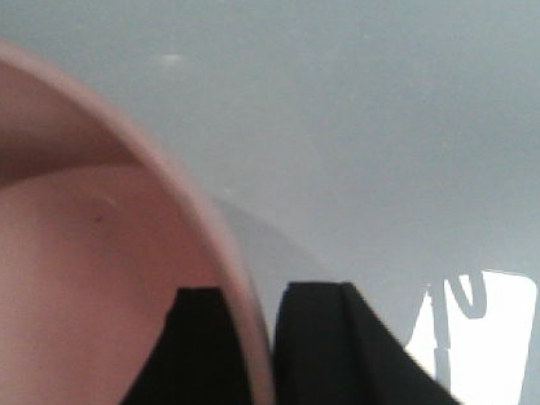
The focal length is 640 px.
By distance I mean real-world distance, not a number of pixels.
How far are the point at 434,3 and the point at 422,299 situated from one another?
0.077m

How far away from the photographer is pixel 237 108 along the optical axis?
168 millimetres

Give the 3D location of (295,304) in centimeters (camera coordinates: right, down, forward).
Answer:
(0.4, 1.6, 10.4)

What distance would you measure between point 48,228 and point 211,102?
5.3 cm

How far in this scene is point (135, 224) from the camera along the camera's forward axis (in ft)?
0.472

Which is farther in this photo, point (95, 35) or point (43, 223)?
point (95, 35)

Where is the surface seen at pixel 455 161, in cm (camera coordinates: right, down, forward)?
(4.8, -1.1, 16.6)

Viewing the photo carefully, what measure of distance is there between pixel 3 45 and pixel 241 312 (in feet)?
0.378

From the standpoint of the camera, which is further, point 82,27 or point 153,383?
point 82,27

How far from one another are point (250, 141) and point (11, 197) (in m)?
0.061

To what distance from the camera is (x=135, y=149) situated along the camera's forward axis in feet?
0.550

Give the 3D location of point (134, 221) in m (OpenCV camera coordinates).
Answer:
(-0.031, 0.004, 0.144)

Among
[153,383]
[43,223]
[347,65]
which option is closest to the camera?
[153,383]

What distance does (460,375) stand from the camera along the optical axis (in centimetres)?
17.6

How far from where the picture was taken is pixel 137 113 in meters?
0.171

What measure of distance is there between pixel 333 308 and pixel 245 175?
0.240 ft

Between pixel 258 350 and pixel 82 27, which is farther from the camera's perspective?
pixel 82 27

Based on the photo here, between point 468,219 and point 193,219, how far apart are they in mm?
72

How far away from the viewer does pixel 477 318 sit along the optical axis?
173mm

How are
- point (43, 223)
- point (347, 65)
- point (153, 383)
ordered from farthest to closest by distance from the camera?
1. point (347, 65)
2. point (43, 223)
3. point (153, 383)

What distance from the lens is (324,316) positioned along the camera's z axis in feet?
0.332

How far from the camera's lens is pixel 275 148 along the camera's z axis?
0.554 feet

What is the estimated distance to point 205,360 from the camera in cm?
9.0
